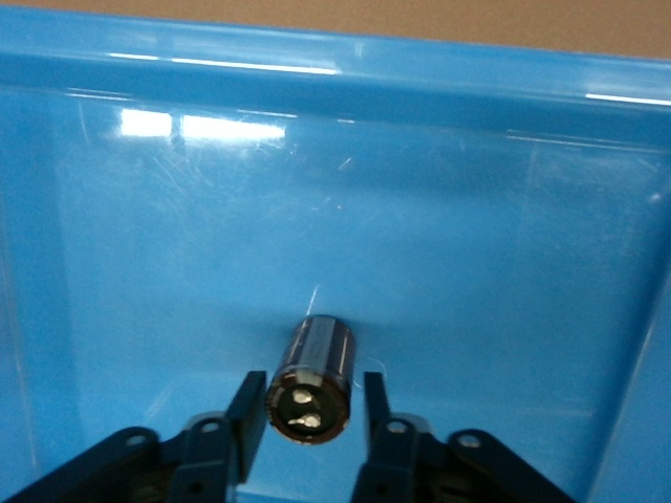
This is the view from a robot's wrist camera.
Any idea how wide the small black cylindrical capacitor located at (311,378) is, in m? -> 0.027 m wide.
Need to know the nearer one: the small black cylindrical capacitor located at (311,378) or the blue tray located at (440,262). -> The small black cylindrical capacitor.
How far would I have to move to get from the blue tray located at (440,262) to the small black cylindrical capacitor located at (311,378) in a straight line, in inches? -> Roughly 2.9 in in a straight line.
